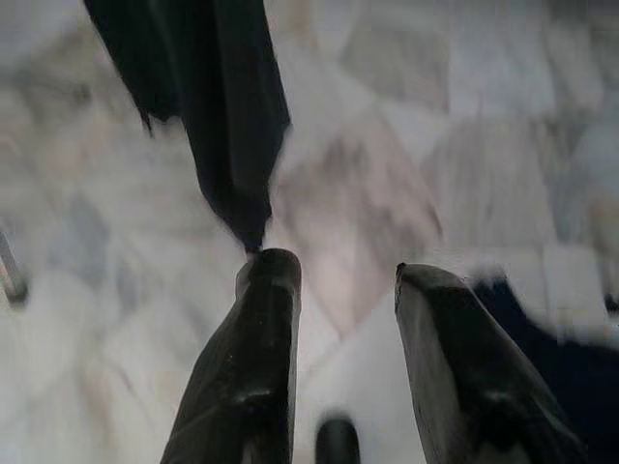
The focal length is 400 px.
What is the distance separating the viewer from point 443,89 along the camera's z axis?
925 mm

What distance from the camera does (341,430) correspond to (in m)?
0.620

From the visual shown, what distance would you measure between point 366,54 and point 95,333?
0.831m

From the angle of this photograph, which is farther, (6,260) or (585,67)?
(585,67)

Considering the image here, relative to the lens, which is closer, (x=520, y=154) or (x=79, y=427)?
(x=79, y=427)

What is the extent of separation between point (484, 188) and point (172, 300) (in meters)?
0.665

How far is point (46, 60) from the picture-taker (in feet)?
2.896

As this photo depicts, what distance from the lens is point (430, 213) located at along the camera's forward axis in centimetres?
80.6

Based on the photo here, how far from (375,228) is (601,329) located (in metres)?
0.471

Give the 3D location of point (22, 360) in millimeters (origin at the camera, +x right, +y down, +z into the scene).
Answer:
(-474, 206, 641)

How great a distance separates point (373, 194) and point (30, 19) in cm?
90.0

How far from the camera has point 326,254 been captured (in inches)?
29.63

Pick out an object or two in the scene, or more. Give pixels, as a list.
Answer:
- black garment (222, 117)

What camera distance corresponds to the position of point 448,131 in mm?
881

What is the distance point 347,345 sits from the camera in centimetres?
68.4

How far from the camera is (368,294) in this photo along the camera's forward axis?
726 mm

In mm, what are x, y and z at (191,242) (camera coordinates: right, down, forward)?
(-233, 17, 757)

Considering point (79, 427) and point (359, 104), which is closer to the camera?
point (79, 427)
